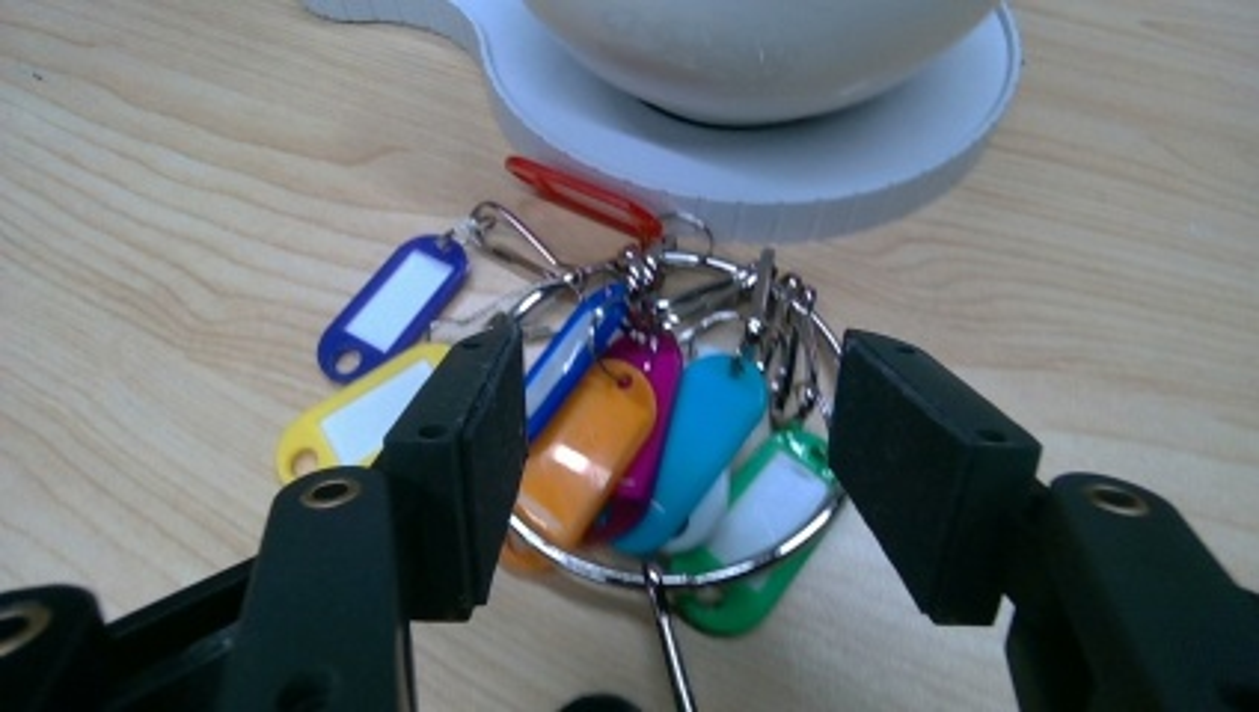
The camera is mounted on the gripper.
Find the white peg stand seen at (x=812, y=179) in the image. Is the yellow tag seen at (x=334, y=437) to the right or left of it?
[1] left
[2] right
1
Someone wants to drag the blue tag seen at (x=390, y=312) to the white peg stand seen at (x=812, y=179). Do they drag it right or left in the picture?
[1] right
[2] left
1
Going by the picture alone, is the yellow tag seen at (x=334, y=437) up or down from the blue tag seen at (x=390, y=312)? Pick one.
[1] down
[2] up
1
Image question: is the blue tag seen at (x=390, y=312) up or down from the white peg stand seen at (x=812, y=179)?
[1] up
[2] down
2
